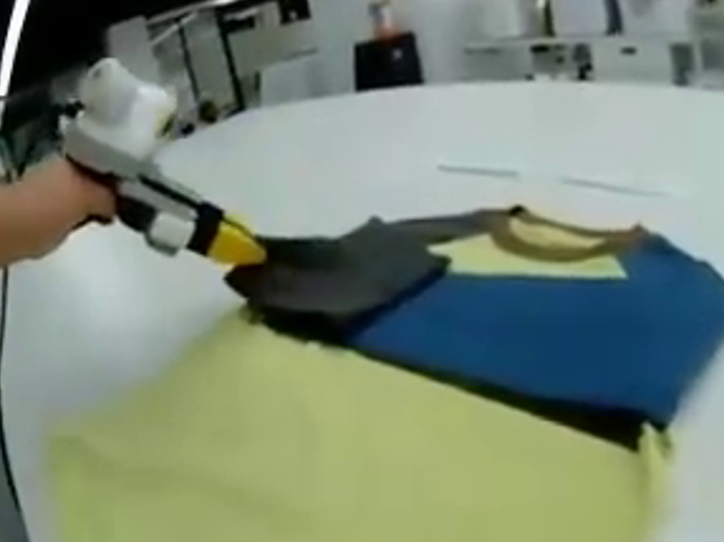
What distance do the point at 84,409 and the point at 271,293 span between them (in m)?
0.182

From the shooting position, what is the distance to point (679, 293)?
0.294 m

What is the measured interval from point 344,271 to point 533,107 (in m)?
0.618

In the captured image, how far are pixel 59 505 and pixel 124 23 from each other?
241.90 inches

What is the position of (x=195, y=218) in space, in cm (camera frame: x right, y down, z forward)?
(-12.7, -4.2, 39.1)

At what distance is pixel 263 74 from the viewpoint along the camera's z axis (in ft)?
7.255

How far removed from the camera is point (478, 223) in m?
0.467

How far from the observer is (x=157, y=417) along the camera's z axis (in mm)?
340

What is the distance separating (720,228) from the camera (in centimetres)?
36.4

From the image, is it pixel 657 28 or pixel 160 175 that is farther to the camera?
pixel 657 28

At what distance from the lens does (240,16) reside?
515.2 cm

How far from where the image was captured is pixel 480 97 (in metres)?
1.066

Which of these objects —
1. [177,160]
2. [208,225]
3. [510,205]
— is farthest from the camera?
[177,160]

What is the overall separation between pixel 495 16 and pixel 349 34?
103.9 centimetres

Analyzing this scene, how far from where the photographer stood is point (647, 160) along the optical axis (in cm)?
53.9

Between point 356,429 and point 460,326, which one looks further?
point 460,326

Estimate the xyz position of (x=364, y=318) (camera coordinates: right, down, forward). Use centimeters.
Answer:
(0.2, 3.3, 36.7)

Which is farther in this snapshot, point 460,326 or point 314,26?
point 314,26

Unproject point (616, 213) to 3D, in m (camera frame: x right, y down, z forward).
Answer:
(0.221, -0.056, 0.433)

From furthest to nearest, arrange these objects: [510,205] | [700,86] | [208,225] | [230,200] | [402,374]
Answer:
[700,86] → [230,200] → [510,205] → [208,225] → [402,374]

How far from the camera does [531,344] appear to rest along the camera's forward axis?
291 millimetres

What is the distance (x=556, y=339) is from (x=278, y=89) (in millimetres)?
2172

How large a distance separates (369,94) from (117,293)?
1.061m
